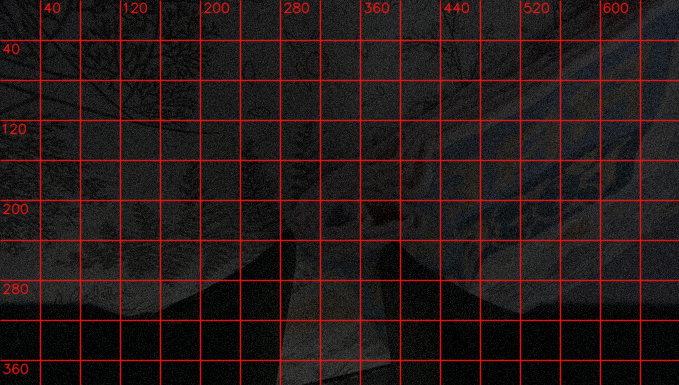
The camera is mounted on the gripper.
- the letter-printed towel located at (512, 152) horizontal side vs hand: right
